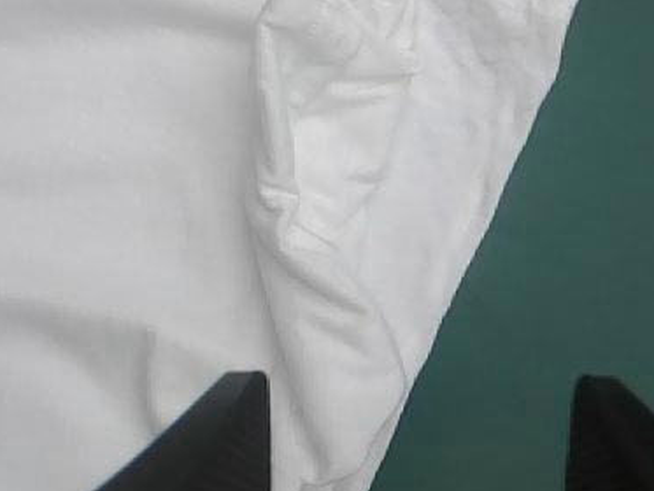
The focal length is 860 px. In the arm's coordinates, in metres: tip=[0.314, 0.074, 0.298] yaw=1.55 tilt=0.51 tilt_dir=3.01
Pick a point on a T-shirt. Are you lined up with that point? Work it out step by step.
T-shirt: pixel (197, 100)
Going straight down, the gripper lands at: (380, 372)
Gap right in the picture ≈ -0.073 m
Gap up in the picture ≈ 0.102 m
Picture right, in the arm's axes = (cos(yaw), sin(yaw)) = (cos(1.55), sin(1.55)) = (0.021, 1.000)
Picture up, in the arm's axes = (-sin(yaw), cos(yaw)) = (-1.000, 0.021)
Move = gap right * picture right + gap up * picture up = -0.073 * (0.021, 1.000) + 0.102 * (-1.000, 0.021) = (-0.104, -0.071) m
Goal = tip + move = (0.314, 0.074) + (-0.104, -0.071) = (0.210, 0.003) m
Distance to move = sqrt((-0.104)^2 + (-0.071)^2) = 0.126 m
Lined up (within 0.02 m)? 0.126 >= 0.02, so no
